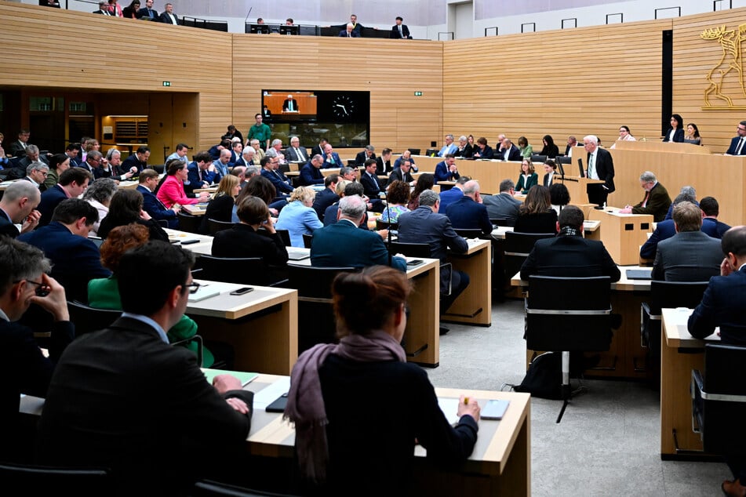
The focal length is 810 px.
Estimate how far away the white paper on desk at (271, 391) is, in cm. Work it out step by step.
Edge pixels: (253, 406), (289, 380)
Physical size across the line of sight ≈ 17.8 cm
Size in the image = √((289 − 253)² + (406 − 380)²) = 44 px
Distance = focal length × physical size / size in the image = 810 × 17.8 / 44 = 327.7 cm
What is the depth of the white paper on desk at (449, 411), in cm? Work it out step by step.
Edge pixels: (452, 398), (452, 425)
Physical size across the line of sight ≈ 10.1 cm
Size in the image = 425 − 398 = 27 px
Distance = focal length × physical size / size in the image = 810 × 10.1 / 27 = 303.0 cm
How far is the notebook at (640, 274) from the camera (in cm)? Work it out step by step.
Edge pixels: (625, 274), (651, 274)
Physical size across the line of sight ≈ 18.7 cm
Size in the image = 651 − 625 = 26 px
Distance = focal length × physical size / size in the image = 810 × 18.7 / 26 = 582.6 cm
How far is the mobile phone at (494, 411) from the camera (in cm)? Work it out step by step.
Edge pixels: (481, 407), (508, 407)
Physical size across the line of sight ≈ 9.7 cm
Size in the image = 508 − 481 = 27 px
Distance = focal length × physical size / size in the image = 810 × 9.7 / 27 = 291.0 cm
